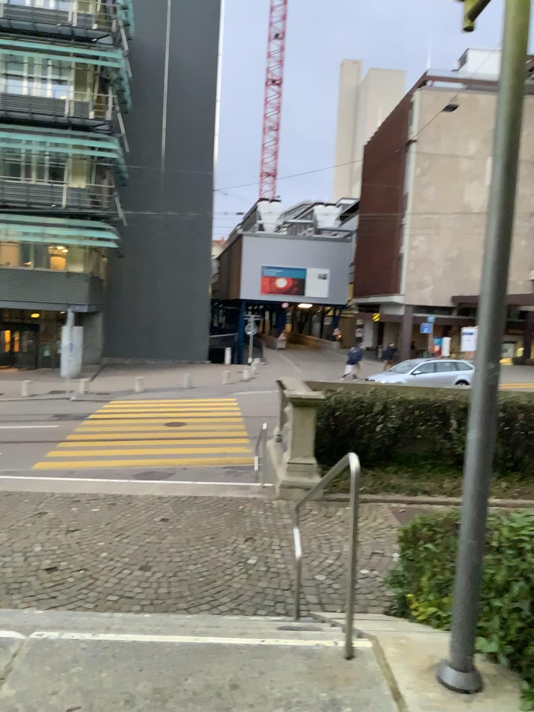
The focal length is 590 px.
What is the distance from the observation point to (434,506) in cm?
450

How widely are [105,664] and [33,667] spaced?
31 centimetres

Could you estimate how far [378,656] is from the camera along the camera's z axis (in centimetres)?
287

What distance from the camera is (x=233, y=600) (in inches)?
177

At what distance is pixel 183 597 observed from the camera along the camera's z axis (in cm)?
435

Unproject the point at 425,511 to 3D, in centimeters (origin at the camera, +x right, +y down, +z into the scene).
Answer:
(122, 125, 451)

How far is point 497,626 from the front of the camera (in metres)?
3.01

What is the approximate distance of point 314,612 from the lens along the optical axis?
4.62m

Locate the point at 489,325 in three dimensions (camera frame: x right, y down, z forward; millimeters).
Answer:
(965, -98, 2555)

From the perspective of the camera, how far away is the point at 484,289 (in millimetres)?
2555

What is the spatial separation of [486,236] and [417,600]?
249cm

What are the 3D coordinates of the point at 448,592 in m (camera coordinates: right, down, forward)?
(1.16, 1.56, 3.79)

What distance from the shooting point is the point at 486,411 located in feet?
8.49

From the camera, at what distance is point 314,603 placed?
4.72 m
